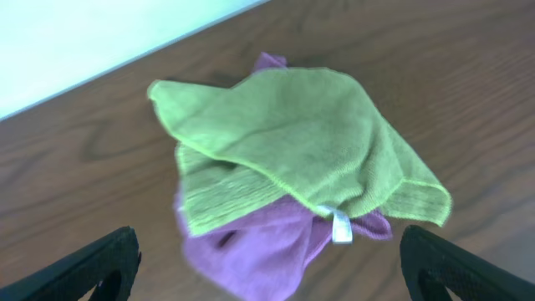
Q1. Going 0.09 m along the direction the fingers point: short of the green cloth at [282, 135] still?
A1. Yes.

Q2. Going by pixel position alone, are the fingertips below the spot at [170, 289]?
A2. No.

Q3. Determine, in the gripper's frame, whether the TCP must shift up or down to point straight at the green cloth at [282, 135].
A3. Down.

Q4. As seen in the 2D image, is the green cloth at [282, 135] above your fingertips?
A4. Yes.

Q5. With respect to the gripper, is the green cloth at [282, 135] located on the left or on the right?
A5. Right.

